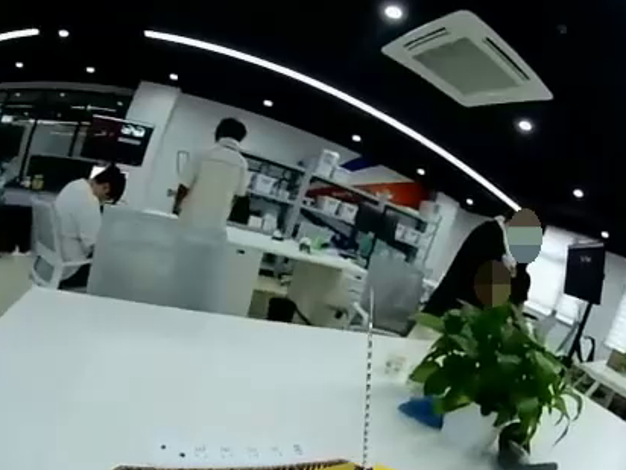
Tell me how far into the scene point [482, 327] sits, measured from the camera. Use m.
0.551 m
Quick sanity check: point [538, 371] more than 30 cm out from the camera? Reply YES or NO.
YES
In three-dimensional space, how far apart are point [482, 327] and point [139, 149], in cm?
270.0 cm
